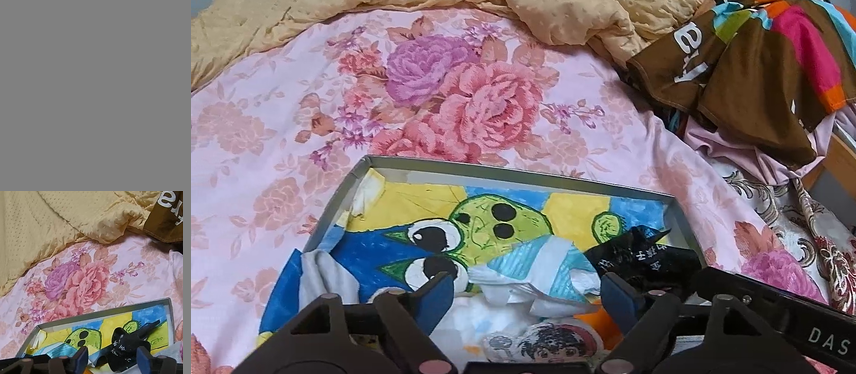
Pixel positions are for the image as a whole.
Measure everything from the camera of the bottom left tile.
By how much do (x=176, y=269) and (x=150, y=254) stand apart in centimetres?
11.6

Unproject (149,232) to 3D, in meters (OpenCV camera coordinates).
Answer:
(0.144, -0.133, 0.402)

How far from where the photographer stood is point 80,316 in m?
0.378

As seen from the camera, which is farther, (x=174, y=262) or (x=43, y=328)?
(x=43, y=328)

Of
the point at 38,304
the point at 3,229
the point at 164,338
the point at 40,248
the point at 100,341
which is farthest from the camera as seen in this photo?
the point at 3,229

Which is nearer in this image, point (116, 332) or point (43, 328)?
point (116, 332)

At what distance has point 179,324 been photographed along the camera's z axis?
24.1 cm

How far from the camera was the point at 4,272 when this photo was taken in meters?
0.741

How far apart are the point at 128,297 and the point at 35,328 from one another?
260 mm

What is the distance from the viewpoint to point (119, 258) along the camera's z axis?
19.20 inches

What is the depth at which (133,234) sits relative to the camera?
509mm

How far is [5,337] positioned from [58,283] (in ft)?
0.786

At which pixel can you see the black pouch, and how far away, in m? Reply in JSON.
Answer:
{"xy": [125, 347], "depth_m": 0.202}

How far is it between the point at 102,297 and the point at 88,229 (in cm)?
23.4

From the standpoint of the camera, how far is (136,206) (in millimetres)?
459

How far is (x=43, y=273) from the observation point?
590mm

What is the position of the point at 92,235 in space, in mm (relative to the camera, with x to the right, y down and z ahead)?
(0, -149, 522)

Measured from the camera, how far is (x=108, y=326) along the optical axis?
331 millimetres
